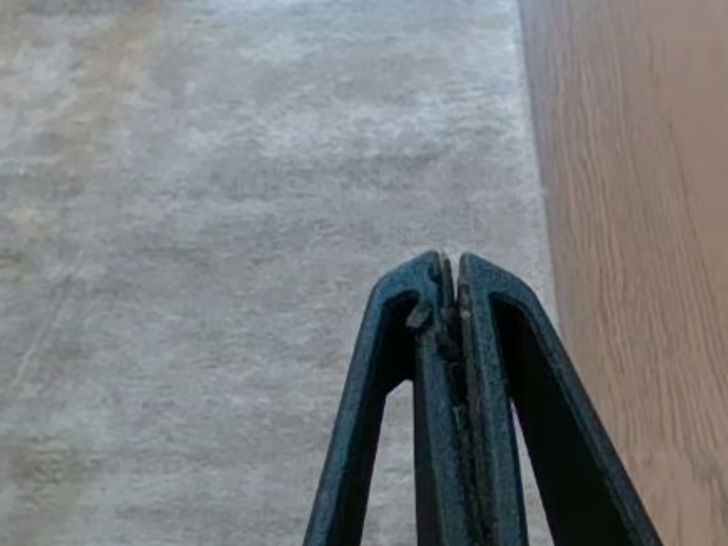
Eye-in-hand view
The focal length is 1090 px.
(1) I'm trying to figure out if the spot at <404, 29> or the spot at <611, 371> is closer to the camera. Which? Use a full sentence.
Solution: Out of the spot at <404, 29> and the spot at <611, 371>, closest to the camera is the spot at <611, 371>.
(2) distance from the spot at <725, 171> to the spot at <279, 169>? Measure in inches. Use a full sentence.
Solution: The spot at <725, 171> and the spot at <279, 169> sit about 17.5 inches from each other.
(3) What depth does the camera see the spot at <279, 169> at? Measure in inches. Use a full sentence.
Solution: The estimated depth of the spot at <279, 169> from the camera is 43.6 inches.
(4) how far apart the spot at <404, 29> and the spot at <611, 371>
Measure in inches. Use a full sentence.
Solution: As the crow flies, the spot at <404, 29> to the spot at <611, 371> is 20.3 inches.
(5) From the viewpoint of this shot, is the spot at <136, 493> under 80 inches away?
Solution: yes
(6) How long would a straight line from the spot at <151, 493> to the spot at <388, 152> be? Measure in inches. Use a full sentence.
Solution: The 3D distance between the spot at <151, 493> and the spot at <388, 152> comes to 17.3 inches.
